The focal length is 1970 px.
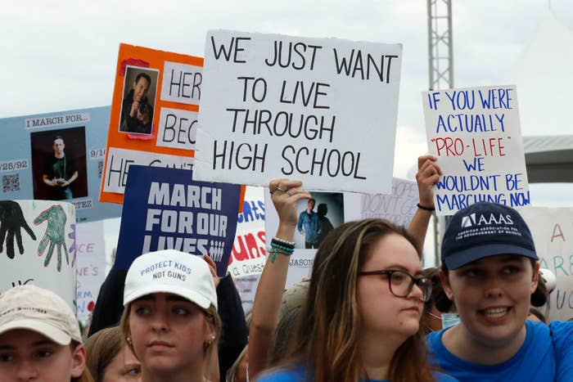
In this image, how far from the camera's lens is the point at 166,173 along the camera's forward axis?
10.4m

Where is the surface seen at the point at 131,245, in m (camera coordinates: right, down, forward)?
(-0.79, 0.28, 10.09)

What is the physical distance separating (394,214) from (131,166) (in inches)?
319

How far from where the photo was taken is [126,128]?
37.9 feet

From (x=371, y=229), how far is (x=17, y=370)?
1.22 metres

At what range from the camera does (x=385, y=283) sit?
616 centimetres

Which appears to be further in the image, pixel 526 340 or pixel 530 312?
pixel 530 312

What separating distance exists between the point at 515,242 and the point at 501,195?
4183 mm

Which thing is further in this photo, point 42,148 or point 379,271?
point 42,148

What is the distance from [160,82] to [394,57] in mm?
1826

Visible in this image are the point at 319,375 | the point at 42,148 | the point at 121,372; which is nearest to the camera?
the point at 319,375

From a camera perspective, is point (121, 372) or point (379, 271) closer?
point (379, 271)

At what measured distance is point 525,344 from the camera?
6.86 meters

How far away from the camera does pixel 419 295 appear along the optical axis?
6.18m

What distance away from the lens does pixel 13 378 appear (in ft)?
20.5

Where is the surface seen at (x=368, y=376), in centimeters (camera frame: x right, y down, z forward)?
(26, 58, 617)

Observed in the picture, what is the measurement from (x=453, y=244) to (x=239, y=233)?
1162cm

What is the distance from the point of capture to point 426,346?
6.62 metres

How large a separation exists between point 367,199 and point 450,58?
1857 centimetres

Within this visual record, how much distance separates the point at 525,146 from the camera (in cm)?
3312

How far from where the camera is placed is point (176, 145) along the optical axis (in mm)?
11617

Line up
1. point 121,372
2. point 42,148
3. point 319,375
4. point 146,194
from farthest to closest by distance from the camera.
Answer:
point 42,148 > point 146,194 > point 121,372 > point 319,375

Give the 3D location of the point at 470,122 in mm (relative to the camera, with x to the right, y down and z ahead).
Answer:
(1039, -389, 11156)
